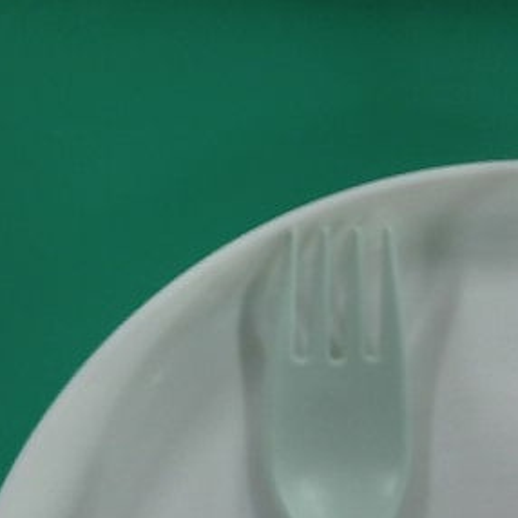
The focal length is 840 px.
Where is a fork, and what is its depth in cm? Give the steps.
Pixel: (334, 402)
Endpoints: (265, 440), (408, 440)
Apparent span = 408 - 265 = 143 px
Actual span: about 2.2 cm
Distance from the camera = focal length * actual span / apparent span = 840 * 2.2 / 143 = 12.9 cm
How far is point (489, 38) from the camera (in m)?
0.138
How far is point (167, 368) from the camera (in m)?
0.133
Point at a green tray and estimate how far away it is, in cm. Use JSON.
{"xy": [57, 35], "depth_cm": 14.0}
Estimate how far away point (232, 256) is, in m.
0.132
